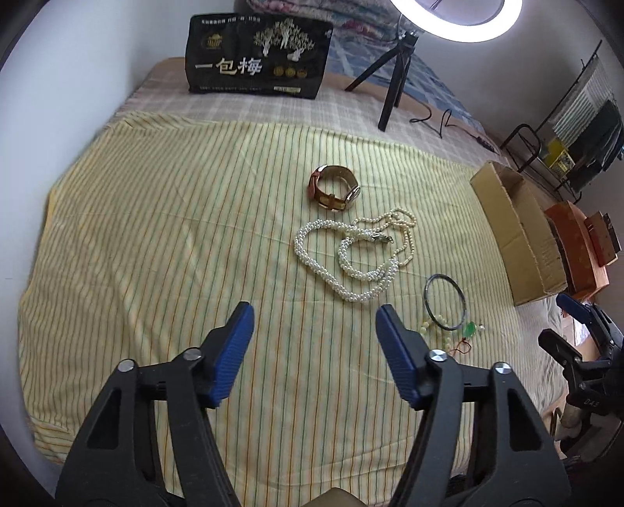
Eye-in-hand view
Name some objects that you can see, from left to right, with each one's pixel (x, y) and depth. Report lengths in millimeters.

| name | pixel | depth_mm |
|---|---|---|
| brown wristwatch | [330, 202] | 250 |
| white pearl necklace | [368, 229] | 262 |
| black tripod | [403, 51] | 292 |

